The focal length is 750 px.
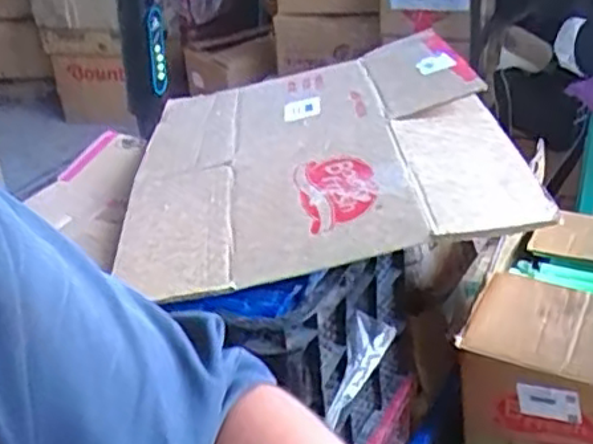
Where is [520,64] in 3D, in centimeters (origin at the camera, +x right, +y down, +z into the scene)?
(59.2, -41.7, 196.0)

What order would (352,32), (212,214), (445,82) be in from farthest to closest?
1. (352,32)
2. (445,82)
3. (212,214)

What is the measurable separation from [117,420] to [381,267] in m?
0.643

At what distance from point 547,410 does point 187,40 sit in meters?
2.087

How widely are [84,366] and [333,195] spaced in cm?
58.4

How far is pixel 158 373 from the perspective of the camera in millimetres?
288

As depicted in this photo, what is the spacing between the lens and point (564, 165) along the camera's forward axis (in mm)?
2022

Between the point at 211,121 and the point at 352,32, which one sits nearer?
the point at 211,121

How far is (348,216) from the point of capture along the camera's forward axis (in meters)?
0.788

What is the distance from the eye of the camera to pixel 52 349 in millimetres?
247

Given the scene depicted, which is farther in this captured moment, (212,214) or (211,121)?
(211,121)

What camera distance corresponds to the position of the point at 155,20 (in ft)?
4.372

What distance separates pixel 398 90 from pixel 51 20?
1.984 metres

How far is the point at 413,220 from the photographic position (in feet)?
2.447

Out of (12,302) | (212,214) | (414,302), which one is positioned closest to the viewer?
(12,302)

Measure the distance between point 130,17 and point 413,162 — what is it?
682 millimetres

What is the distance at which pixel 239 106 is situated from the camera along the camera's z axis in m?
1.166

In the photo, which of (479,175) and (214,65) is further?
(214,65)

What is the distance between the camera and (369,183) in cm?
82.3

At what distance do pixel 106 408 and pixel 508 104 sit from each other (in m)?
1.852

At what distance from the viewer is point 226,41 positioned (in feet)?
8.284

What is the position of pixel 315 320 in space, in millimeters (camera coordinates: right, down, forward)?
(18, 94, 732)

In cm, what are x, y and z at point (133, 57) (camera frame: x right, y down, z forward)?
(-29.1, -29.3, 133.9)
